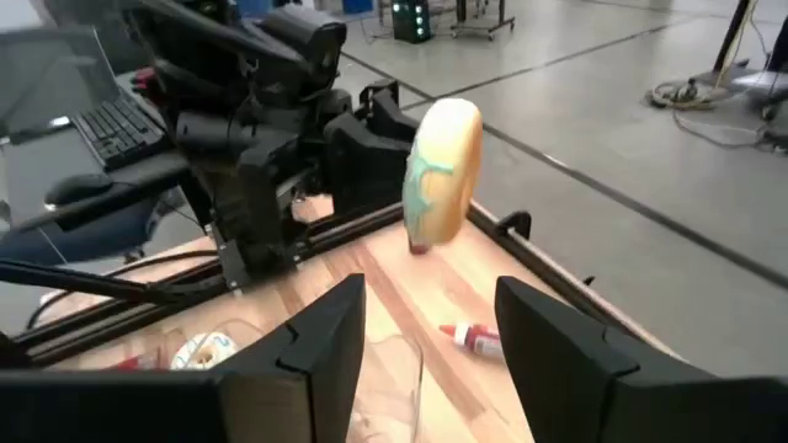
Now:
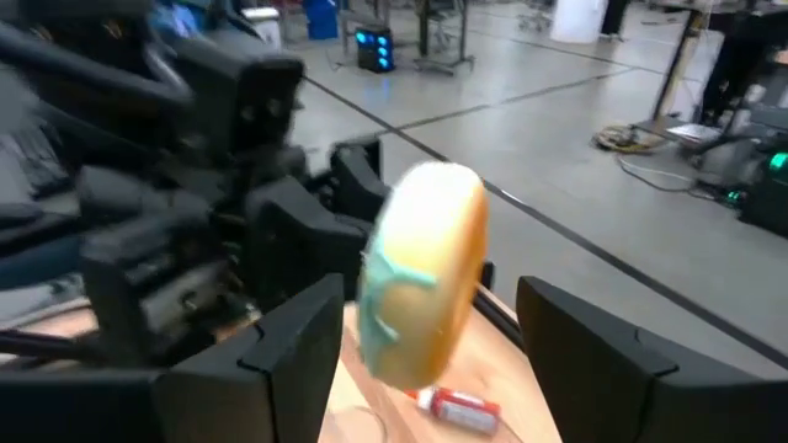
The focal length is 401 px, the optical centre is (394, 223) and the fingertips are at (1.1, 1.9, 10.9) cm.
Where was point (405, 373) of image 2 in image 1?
[435, 229]
